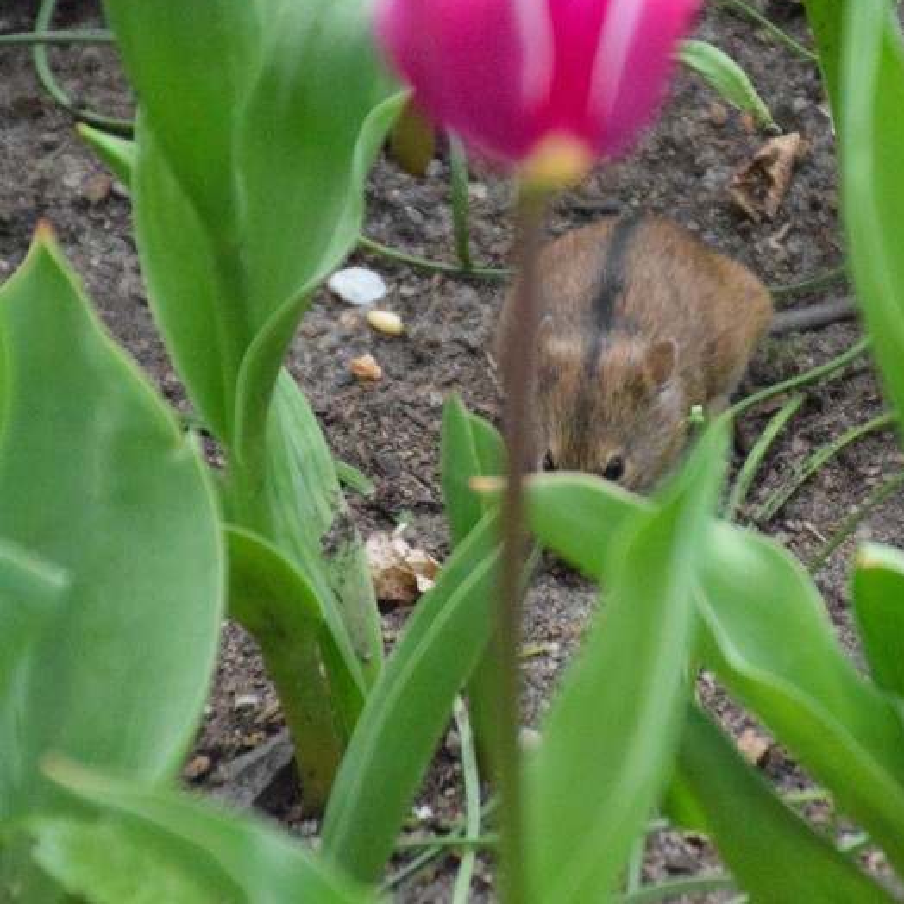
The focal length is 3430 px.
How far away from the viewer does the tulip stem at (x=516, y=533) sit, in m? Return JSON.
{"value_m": 0.594}
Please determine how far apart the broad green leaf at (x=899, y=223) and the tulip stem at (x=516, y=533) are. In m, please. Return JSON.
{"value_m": 0.200}
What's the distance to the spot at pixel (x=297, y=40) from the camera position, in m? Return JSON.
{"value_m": 0.848}
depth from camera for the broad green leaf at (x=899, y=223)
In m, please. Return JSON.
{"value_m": 0.767}
